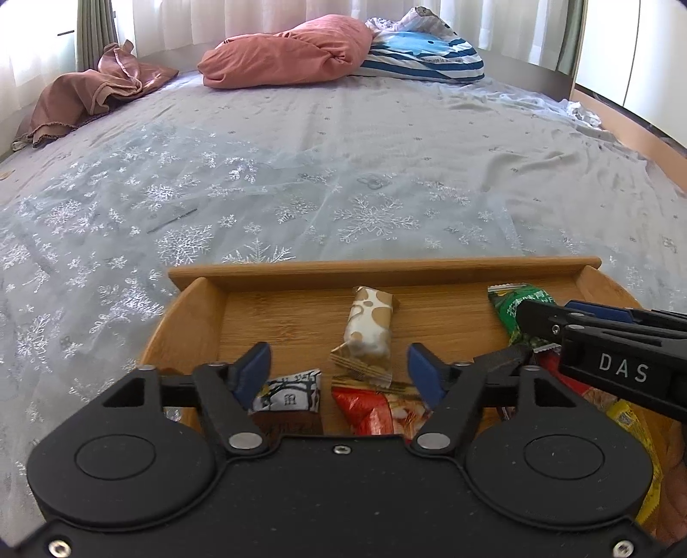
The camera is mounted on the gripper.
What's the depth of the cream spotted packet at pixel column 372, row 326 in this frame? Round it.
17 cm.
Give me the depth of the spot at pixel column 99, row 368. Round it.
16 cm.
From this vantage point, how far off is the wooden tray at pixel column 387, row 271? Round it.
22 cm.
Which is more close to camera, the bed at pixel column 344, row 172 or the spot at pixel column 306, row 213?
The spot at pixel column 306, row 213.
